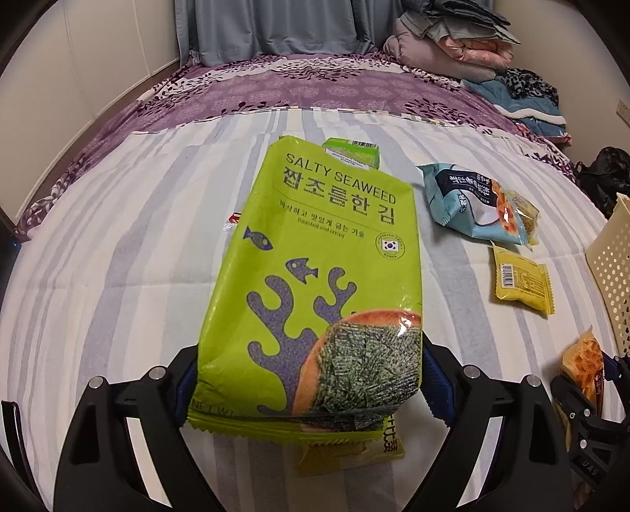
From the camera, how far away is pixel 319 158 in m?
0.118

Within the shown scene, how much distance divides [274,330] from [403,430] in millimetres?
98

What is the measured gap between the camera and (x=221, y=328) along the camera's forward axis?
0.243ft

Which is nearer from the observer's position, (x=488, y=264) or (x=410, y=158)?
(x=488, y=264)

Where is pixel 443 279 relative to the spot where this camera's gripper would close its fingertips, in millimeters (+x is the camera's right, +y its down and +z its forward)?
(95, -19, 26)

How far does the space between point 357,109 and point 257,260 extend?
0.577 metres

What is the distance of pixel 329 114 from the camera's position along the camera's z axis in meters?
0.473

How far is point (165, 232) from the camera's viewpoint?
0.626ft

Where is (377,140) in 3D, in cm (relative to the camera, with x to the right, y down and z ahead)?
(8.6, -15.7, 28.8)

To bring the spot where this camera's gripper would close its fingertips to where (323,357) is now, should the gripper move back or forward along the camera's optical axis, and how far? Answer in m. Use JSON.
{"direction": "back", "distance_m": 0.054}

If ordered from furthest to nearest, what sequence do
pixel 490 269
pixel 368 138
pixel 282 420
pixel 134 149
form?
pixel 134 149, pixel 368 138, pixel 490 269, pixel 282 420

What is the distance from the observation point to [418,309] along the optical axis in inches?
3.64

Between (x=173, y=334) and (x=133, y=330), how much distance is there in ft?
0.123

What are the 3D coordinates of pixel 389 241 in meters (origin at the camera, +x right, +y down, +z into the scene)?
(0.035, -0.008, 0.108)

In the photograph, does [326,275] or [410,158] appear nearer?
[326,275]

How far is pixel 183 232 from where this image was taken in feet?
0.622

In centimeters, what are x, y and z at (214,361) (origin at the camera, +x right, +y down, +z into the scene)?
(-3.1, 3.3, 6.9)

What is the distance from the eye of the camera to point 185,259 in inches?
6.73

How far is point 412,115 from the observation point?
49.8 centimetres

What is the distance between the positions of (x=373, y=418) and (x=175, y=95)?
1072mm

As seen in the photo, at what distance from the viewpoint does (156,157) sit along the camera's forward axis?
0.317 meters

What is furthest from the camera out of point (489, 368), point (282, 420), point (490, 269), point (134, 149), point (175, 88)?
point (175, 88)

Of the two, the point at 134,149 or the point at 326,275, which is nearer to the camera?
the point at 326,275

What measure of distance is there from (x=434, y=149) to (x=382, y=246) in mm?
267

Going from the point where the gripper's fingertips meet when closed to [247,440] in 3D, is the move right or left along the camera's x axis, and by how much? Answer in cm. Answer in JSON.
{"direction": "left", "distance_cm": 3.5}

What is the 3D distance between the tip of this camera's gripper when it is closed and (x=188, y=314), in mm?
84

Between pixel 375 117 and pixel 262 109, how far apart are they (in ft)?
0.873
